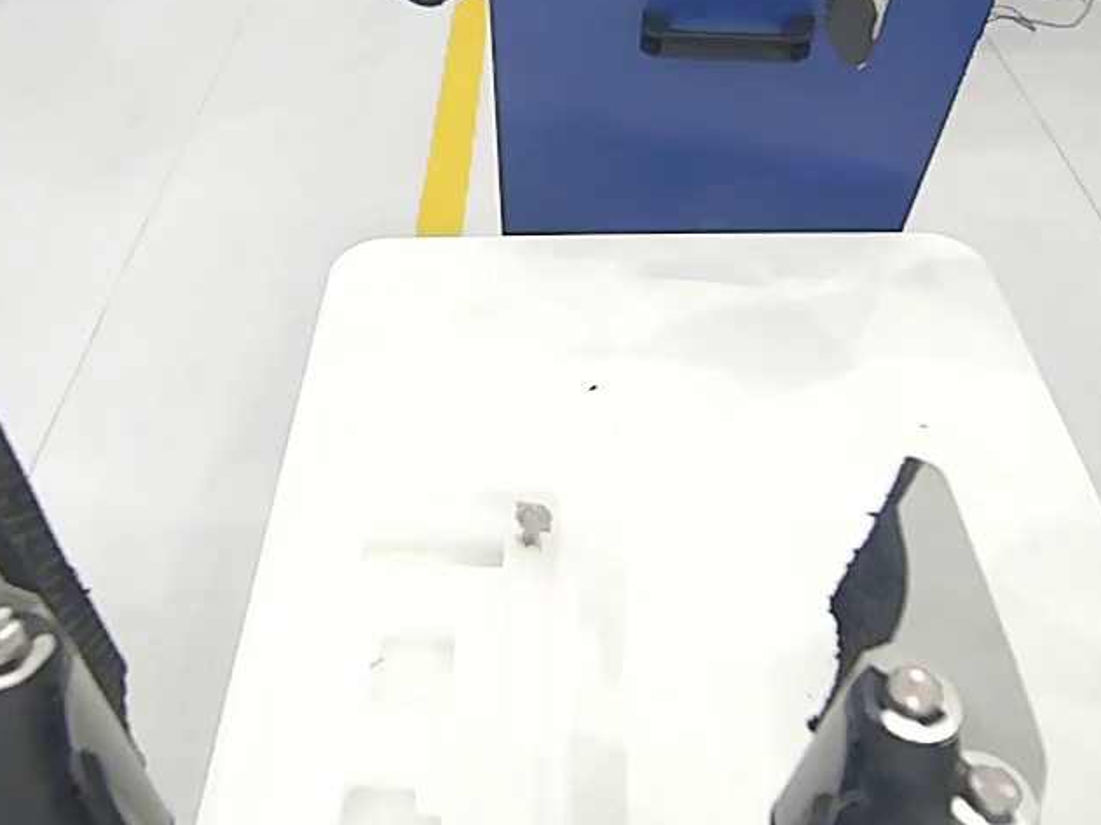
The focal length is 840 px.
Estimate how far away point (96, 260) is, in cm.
178.6
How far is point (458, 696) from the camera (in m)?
0.495
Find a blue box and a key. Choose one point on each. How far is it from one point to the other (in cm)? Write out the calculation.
Blue box: pixel (724, 102), depth ≈ 73.9 cm
Key: pixel (531, 520), depth ≈ 55.5 cm
Offset across the image ≈ 39.9 cm
Depth offset = 73.9 - 55.5 = 18.4 cm
Total distance = √(offset across the image² + depth offset²) = √(39.9² + 18.4²) = 43.9 cm
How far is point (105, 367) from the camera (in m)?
1.593
